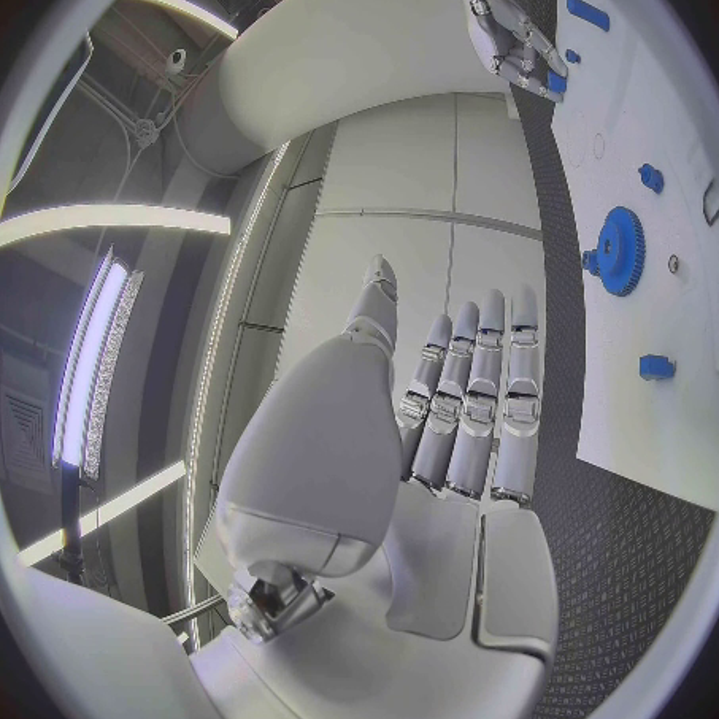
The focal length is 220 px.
Looking through the camera, the point at (x=218, y=361) is about 1.60 meters away.
The straight-line distance between the point at (x=372, y=188) and the point at (x=388, y=137) is 0.35 meters.
The range from the camera to the point at (x=372, y=188) is 1.11 meters.
The straight-line distance between the point at (x=459, y=184) and the point at (x=270, y=305) is 1.53 meters.
